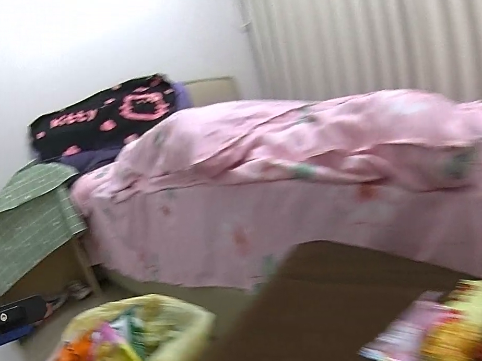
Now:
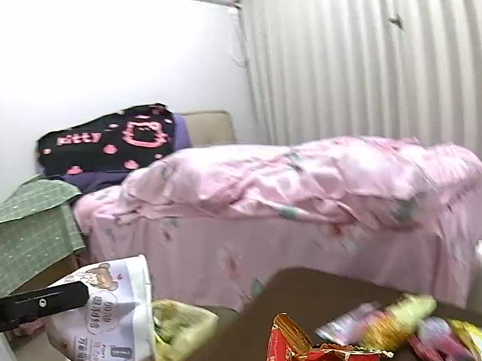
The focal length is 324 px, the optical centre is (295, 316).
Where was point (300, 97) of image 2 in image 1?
[308, 59]
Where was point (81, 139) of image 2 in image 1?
[75, 118]
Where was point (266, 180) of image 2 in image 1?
[274, 136]
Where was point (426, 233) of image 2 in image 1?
[479, 195]
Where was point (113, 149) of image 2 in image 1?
[111, 125]
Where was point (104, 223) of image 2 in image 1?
[102, 202]
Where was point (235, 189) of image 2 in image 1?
[237, 149]
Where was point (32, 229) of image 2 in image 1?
[28, 217]
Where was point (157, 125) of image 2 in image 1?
[158, 96]
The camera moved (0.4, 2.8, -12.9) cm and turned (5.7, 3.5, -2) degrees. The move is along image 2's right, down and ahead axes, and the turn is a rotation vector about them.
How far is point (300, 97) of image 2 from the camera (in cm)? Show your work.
Match in image 1: (308, 59)
Lens distortion: too large to triangulate
Depth by eye ~ 225.1 cm
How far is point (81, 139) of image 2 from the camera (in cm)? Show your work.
Match in image 1: (75, 118)
Lens distortion: too large to triangulate
Depth by eye ~ 144.9 cm
